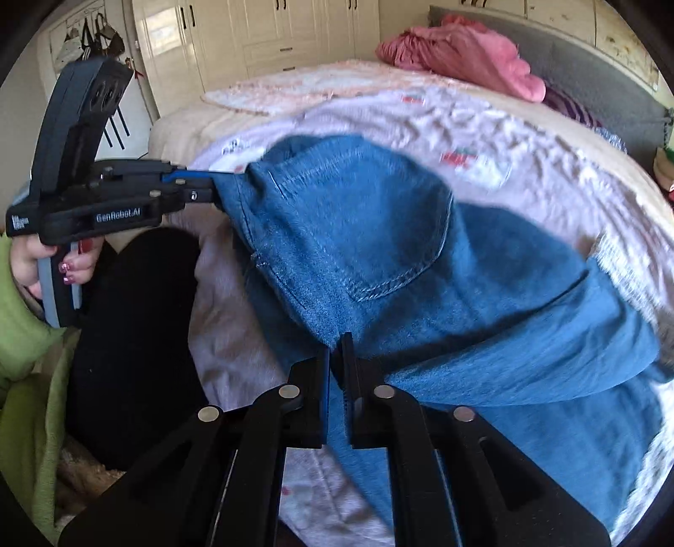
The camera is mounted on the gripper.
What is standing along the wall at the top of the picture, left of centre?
It is a set of pale, glossy cupboards with dark handles.
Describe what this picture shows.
A blue denim garment lies on a bed with pale purple bedding, held by a black gripper in front while a person in green at the left holds another gripper against it.
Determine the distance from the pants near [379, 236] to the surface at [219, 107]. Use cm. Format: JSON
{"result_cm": 72.3}
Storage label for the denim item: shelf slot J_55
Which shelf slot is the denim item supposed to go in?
Shelf slot J_55
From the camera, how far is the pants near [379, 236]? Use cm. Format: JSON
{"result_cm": 14.8}
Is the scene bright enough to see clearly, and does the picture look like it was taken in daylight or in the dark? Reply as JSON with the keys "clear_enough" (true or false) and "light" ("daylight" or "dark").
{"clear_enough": true, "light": "daylight"}
